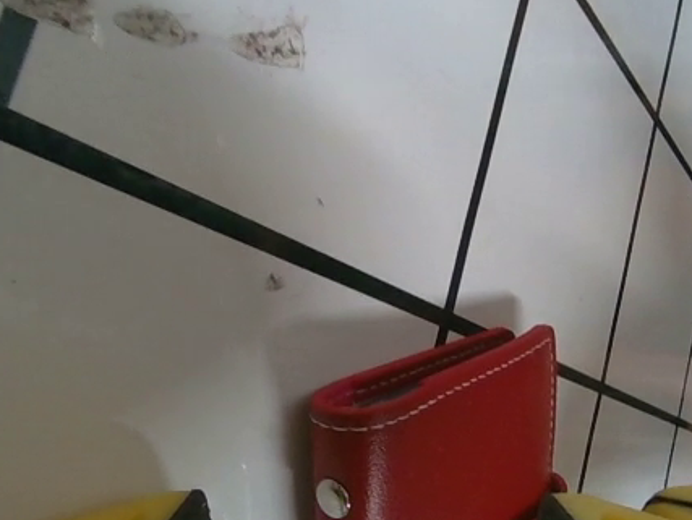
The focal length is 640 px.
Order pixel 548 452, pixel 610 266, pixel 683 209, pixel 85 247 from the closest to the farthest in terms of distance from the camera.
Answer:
pixel 85 247 → pixel 548 452 → pixel 610 266 → pixel 683 209

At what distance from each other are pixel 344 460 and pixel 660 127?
0.633 ft

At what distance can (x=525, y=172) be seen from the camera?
6.56 inches

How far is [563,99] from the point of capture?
0.178 metres

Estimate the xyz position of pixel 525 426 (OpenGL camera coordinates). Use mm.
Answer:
(41, -38, -143)

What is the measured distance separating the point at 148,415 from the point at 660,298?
22.2 centimetres

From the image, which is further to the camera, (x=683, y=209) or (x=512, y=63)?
(x=683, y=209)

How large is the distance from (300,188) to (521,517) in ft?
0.303

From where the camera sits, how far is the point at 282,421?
112mm

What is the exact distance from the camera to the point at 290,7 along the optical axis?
107 mm

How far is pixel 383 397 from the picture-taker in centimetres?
11.8

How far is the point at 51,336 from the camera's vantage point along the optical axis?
0.083m

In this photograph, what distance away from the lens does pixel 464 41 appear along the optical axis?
142mm

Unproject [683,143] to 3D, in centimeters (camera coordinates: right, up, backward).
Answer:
(13.7, 4.7, -25.7)

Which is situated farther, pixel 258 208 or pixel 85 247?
pixel 258 208

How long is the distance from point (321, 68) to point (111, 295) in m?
0.053

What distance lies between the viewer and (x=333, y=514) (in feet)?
0.354

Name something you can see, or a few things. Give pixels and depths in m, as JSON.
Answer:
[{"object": "holder", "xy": [431, 512], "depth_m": 0.118}]
